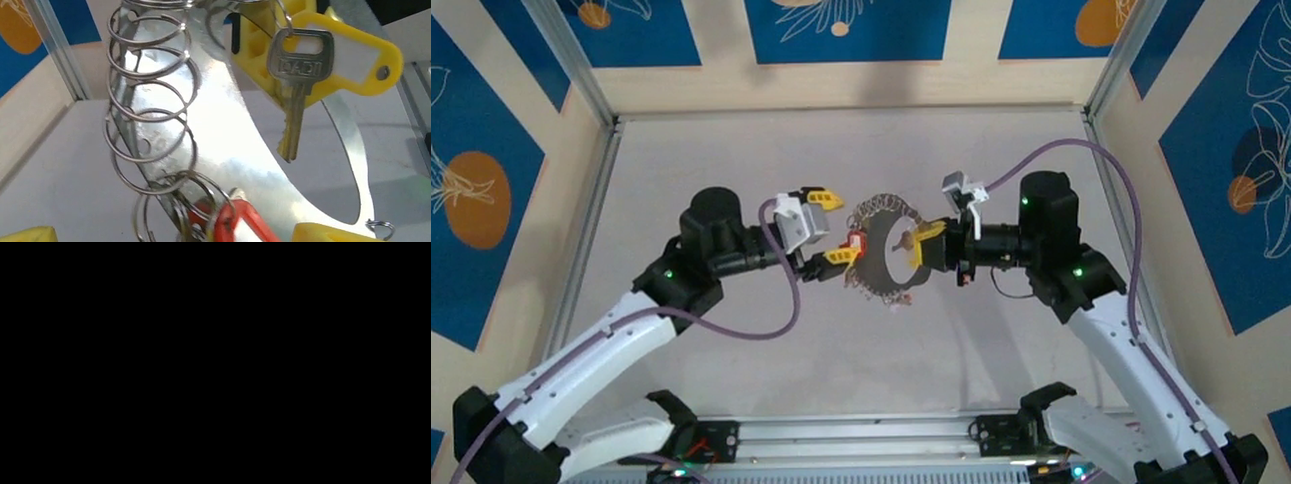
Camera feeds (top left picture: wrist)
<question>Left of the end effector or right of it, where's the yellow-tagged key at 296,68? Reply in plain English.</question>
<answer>Relative to the gripper, the yellow-tagged key at 296,68 is on the right.</answer>
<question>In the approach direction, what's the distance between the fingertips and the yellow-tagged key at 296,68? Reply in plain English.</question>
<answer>The remaining forward travel before the fingers are even with the yellow-tagged key at 296,68 is 2.3 inches.</answer>
